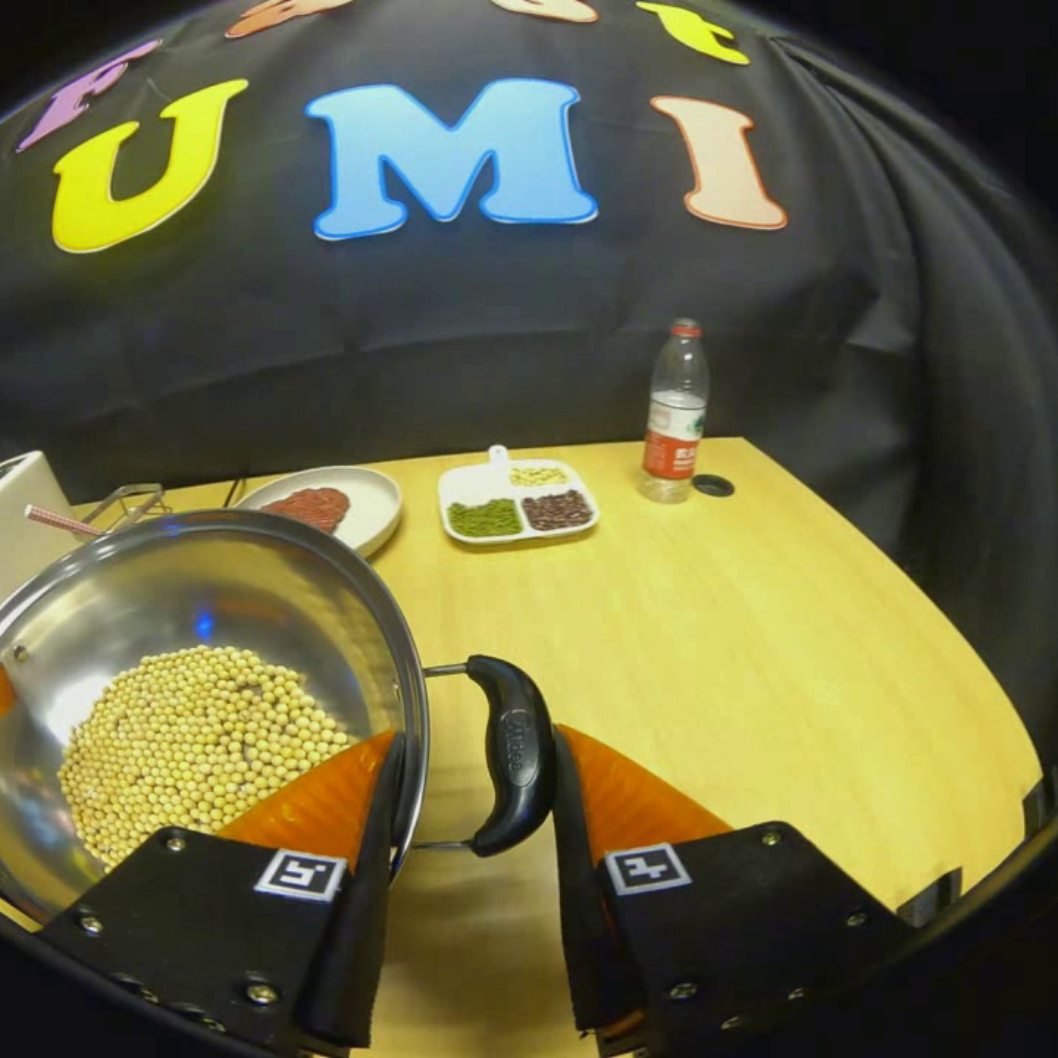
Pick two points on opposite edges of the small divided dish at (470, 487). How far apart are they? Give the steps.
True size ≈ 16.5 cm
Opposite edges: (438, 501), (584, 484)
Size in the image = √((584 - 438)² + (501 - 484)²) = 147 px
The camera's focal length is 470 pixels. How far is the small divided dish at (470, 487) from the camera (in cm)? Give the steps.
Distance = focal length · true size / size in the image = 470 · 16.5 / 147 = 52.8 cm
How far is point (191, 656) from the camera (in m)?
0.23
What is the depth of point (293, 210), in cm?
41.8
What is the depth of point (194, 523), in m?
0.24
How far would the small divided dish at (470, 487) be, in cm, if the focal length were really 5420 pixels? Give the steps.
Distance = focal length · true size / size in the image = 5420 · 16.5 / 147 = 608.4 cm
